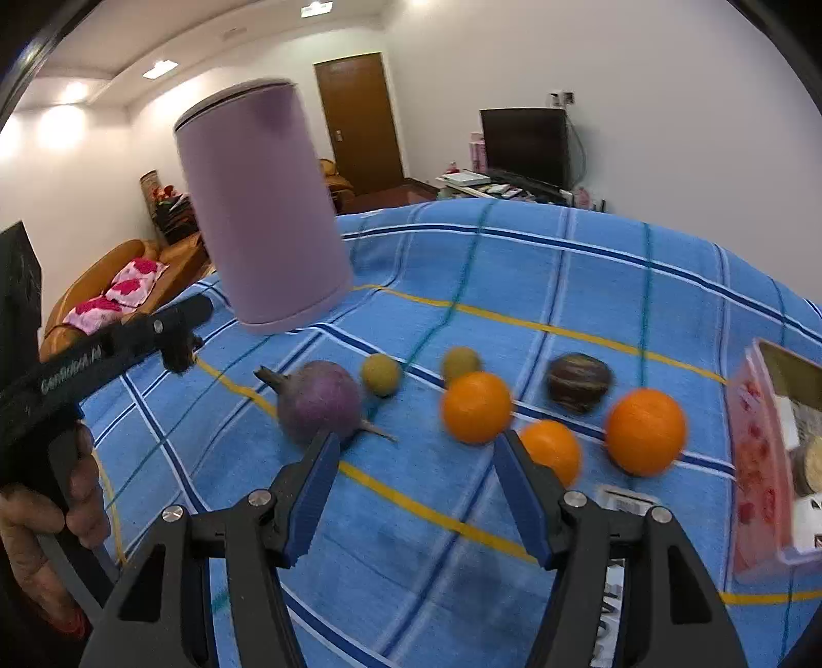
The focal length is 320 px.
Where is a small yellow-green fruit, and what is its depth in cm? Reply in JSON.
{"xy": [380, 374], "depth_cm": 19.0}
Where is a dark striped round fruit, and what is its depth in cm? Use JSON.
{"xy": [579, 383], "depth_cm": 15.2}
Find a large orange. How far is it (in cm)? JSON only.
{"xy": [646, 430], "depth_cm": 11.7}
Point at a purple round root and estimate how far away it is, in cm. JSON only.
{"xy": [319, 401], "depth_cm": 15.1}
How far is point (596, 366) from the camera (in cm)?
15.8
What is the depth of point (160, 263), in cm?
224.0
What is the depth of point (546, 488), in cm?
7.9
